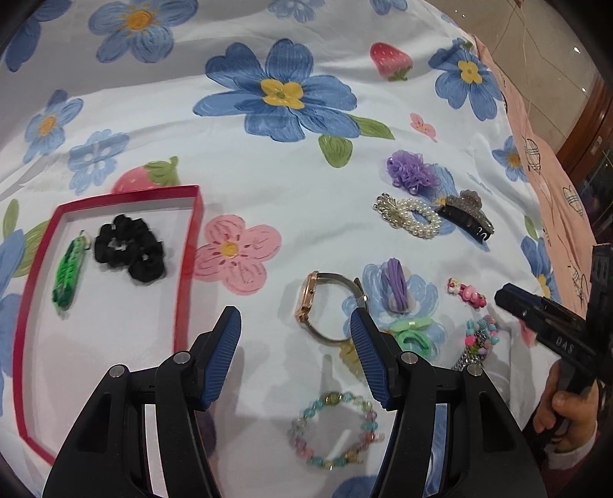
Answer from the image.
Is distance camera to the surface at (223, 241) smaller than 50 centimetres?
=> Yes.
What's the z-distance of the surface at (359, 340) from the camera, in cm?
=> 10.1 centimetres.
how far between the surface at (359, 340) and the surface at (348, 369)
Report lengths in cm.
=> 7.8 centimetres.
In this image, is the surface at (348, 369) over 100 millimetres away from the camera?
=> Yes.
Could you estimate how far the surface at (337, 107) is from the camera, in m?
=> 0.355 metres.
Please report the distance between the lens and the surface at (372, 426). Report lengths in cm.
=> 13.7 centimetres.
